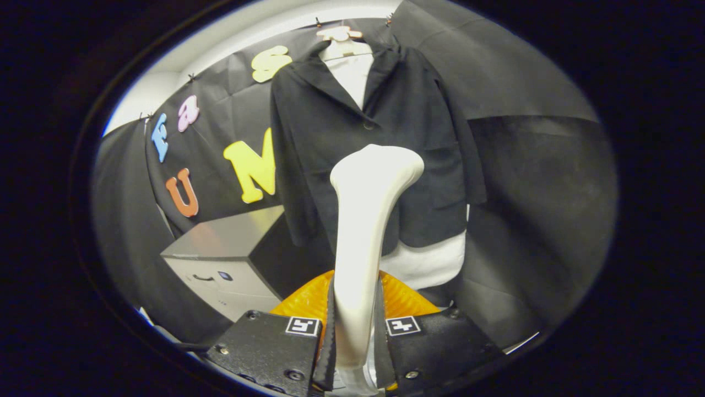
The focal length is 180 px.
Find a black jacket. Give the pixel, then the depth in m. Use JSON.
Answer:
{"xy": [323, 121], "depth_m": 0.333}

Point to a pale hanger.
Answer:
(341, 36)

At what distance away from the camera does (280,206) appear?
592 millimetres

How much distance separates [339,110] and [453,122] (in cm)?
25.5

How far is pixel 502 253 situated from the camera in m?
0.47

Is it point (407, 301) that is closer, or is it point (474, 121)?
point (407, 301)

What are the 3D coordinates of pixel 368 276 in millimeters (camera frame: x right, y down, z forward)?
(7, 58, 111)

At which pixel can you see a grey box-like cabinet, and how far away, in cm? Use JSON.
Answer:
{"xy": [231, 253], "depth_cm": 30.4}

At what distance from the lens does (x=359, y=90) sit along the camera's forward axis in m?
0.32

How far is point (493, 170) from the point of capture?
418mm

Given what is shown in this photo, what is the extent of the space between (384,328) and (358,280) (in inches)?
1.96

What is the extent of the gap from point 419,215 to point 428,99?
0.980ft

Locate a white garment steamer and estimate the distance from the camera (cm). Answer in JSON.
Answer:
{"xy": [366, 220], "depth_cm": 12.7}

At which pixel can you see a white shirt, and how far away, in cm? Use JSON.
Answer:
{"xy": [427, 264], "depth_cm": 40.8}

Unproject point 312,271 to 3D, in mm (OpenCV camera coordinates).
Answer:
(-160, 284, 574)

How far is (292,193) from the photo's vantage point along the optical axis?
43.3 centimetres

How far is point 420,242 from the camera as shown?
1.267 ft

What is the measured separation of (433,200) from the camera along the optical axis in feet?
1.18

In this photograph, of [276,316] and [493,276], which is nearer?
[276,316]

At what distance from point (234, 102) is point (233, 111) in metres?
0.06

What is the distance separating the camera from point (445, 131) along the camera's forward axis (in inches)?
12.46

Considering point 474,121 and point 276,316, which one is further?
point 474,121
